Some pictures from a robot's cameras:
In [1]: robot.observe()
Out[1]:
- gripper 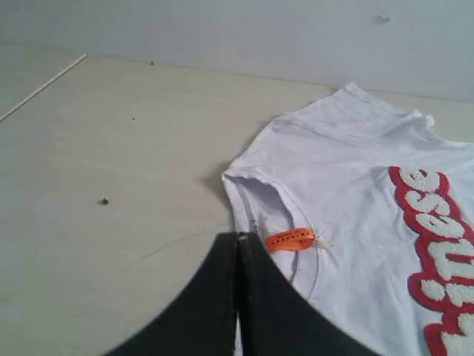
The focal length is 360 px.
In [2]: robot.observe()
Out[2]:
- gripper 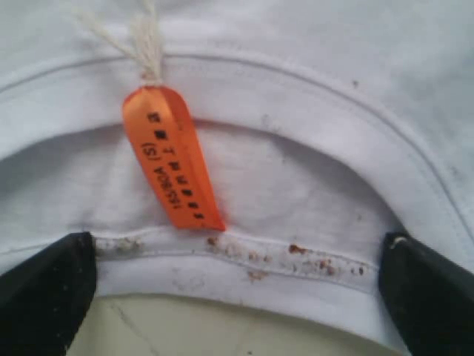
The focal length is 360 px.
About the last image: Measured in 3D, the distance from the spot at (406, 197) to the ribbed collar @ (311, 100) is four centimetres.
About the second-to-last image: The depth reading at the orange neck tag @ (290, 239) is thirty-three centimetres.
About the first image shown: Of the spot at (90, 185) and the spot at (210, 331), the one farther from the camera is the spot at (90, 185).
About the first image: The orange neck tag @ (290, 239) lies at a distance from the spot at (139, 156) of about twenty-one centimetres.
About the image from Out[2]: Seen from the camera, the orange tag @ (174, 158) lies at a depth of ten centimetres.
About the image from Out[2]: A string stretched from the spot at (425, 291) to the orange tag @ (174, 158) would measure seven centimetres.
